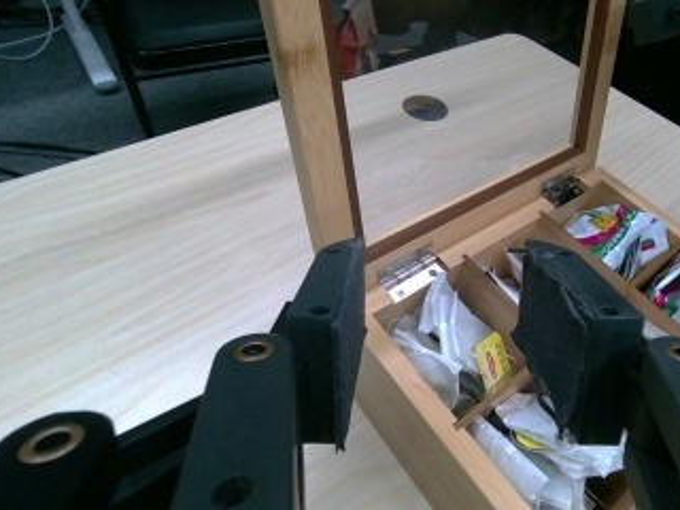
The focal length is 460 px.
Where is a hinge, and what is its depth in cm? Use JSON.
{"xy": [417, 268], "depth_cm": 25.6}
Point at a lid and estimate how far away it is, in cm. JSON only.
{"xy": [432, 139], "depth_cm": 25.3}
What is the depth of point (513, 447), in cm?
20.2
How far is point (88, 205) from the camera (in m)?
0.351
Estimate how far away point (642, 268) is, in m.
0.300
